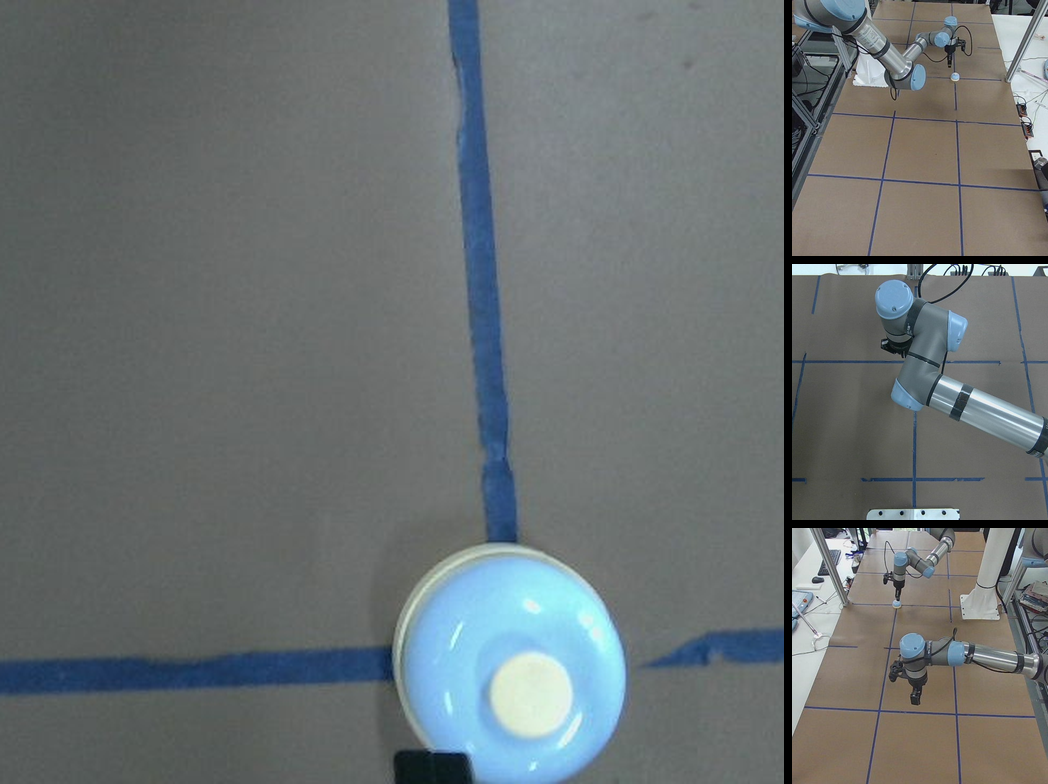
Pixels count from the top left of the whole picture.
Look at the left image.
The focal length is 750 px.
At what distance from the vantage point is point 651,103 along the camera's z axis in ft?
0.84

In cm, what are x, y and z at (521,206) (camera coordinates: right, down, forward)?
(4.2, -6.1, 24.8)

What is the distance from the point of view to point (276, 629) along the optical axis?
228 millimetres

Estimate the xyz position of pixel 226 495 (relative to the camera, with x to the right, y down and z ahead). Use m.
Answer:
(-0.051, 0.032, 0.233)

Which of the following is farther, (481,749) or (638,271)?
(638,271)

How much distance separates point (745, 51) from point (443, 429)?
16.4 cm

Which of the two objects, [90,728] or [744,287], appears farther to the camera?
[744,287]

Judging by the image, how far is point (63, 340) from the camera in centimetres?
23.7

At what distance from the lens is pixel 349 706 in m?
0.23

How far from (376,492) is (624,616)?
0.08 m

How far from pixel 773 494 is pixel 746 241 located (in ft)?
0.27

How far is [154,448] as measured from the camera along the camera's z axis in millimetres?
234

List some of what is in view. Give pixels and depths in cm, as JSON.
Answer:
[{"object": "tape", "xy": [481, 326], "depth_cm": 24.3}, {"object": "button", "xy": [528, 692], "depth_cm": 18.6}]

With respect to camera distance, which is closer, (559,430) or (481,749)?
(481,749)

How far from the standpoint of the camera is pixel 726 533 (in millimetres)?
237

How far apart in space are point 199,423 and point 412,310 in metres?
0.08

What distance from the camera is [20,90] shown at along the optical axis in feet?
0.81

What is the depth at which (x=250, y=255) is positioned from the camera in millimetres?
243
